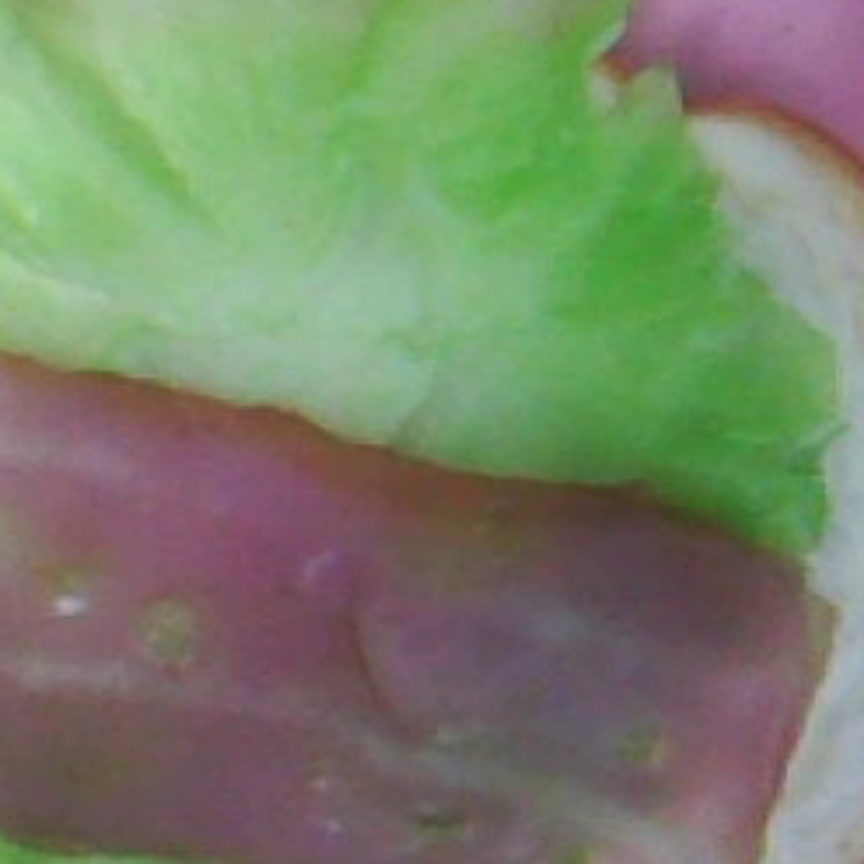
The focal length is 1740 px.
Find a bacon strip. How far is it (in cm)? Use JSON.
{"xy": [71, 610], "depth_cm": 15.4}
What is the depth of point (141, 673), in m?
0.155
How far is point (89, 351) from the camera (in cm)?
15.8
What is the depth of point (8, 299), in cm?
15.6
